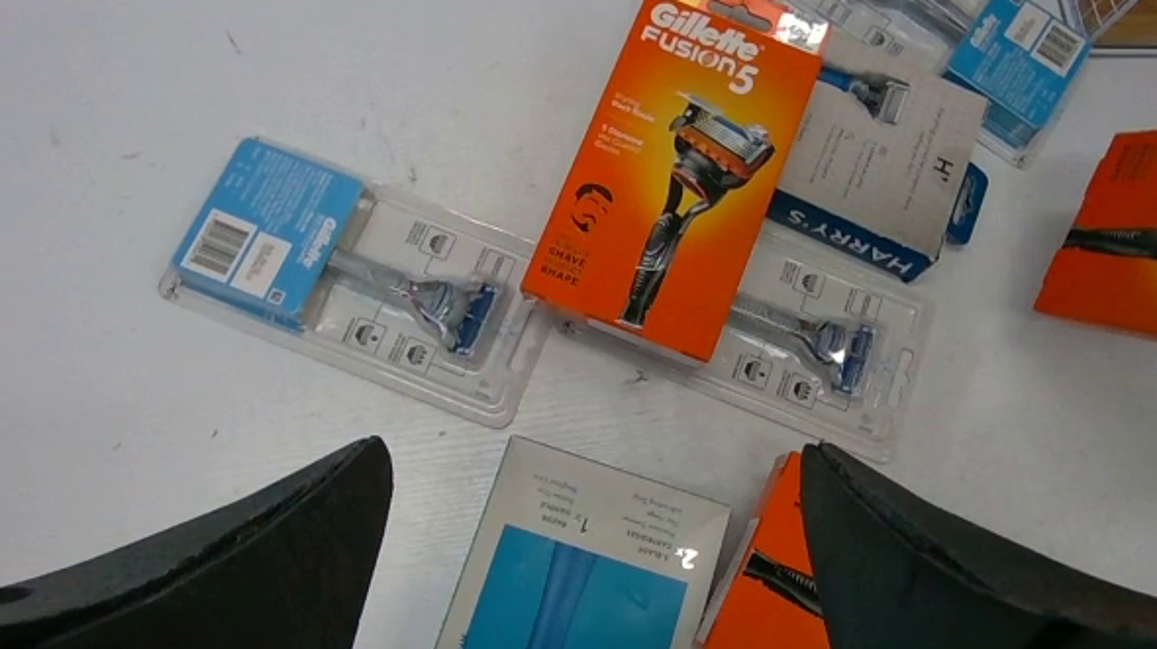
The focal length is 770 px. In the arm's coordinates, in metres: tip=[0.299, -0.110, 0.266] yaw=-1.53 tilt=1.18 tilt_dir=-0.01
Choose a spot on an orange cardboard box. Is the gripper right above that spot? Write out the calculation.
Orange cardboard box: at (769, 636)
Where the gripper would land: (563, 536)
Error right in the image ≈ 0.089 m
Error up in the image ≈ -0.042 m
Image right, in the arm's axes = (cos(yaw), sin(yaw)) = (cos(-1.53), sin(-1.53)) = (0.041, -0.999)
Image up, in the arm's axes = (-sin(yaw), cos(yaw)) = (0.999, 0.041)
Move = error right · image right + error up · image up = 0.089 · (0.041, -0.999) + (-0.042) · (0.999, 0.041) = (-0.038, -0.091) m
Target = tip + move = (0.299, -0.110) + (-0.038, -0.091) = (0.261, -0.201) m
Length of the move = √((-0.038)² + (-0.091)²) = 0.099 m
Lined up (within 0.02 m)? 0.099 ≥ 0.02, so no
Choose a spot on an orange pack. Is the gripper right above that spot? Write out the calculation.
Orange pack: at (642, 253)
Where the gripper would land: (563, 536)
Error right in the image ≈ 0.033 m
Error up in the image ≈ 0.135 m
Image right, in the arm's axes = (cos(yaw), sin(yaw)) = (cos(-1.53), sin(-1.53)) = (0.041, -0.999)
Image up, in the arm's axes = (-sin(yaw), cos(yaw)) = (0.999, 0.041)
Move = error right · image right + error up · image up = 0.033 · (0.041, -0.999) + 0.135 · (0.999, 0.041) = (0.136, -0.027) m
Target = tip + move = (0.299, -0.110) + (0.136, -0.027) = (0.435, -0.137) m
Length of the move = √(0.136² + (-0.027)²) = 0.139 m
Lined up (within 0.02 m)? 0.139 ≥ 0.02, so no
